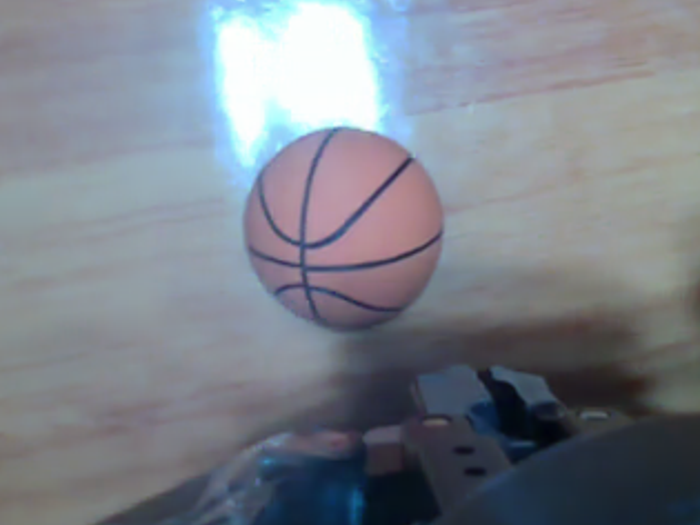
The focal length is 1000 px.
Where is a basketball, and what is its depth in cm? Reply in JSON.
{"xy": [343, 219], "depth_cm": 27.8}
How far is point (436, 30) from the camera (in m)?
0.336
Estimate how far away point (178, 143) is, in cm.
33.7
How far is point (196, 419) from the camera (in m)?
0.335
